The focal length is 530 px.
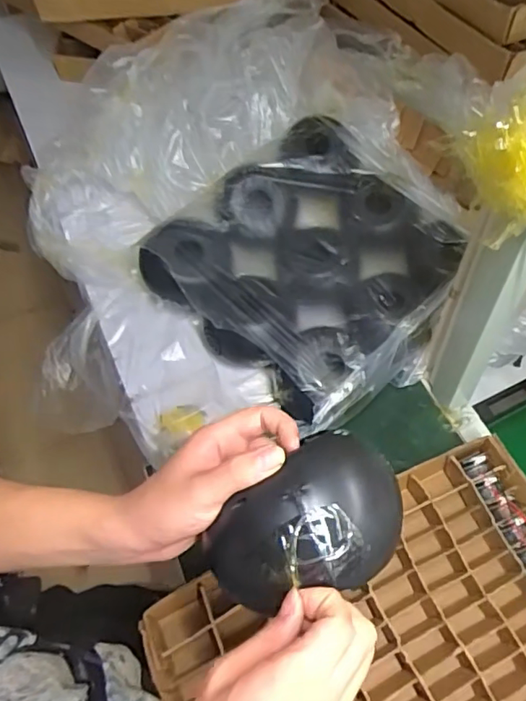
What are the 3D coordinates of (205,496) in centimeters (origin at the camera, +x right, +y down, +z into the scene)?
(-2.9, 8.5, 32.1)

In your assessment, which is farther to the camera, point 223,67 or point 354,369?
point 223,67

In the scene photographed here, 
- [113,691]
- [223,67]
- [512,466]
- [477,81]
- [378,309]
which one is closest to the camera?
[113,691]

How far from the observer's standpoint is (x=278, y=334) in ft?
2.34

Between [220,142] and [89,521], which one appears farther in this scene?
[220,142]

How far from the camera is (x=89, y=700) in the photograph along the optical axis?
15.35 inches

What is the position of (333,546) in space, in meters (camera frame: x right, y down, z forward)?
(0.043, 0.111, 0.300)

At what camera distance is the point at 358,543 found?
0.31 meters

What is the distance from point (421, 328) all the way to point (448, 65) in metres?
0.47

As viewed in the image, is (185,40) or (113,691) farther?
(185,40)

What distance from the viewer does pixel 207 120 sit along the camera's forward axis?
3.039 ft

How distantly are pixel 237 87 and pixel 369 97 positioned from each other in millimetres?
213

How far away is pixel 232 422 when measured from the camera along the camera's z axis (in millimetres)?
362

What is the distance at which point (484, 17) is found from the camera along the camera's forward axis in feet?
2.55

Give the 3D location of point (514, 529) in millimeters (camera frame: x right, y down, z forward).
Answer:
(304, 214, 591)

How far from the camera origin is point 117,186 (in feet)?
3.14

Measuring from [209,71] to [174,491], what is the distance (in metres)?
0.80

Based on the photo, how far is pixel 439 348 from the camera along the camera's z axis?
0.73 meters

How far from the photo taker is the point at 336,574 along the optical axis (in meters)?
0.30

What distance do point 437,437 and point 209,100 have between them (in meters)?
0.65

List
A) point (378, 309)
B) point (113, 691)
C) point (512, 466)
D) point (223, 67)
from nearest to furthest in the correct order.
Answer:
point (113, 691) < point (512, 466) < point (378, 309) < point (223, 67)

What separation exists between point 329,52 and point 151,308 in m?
0.55

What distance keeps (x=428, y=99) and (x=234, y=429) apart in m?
0.79
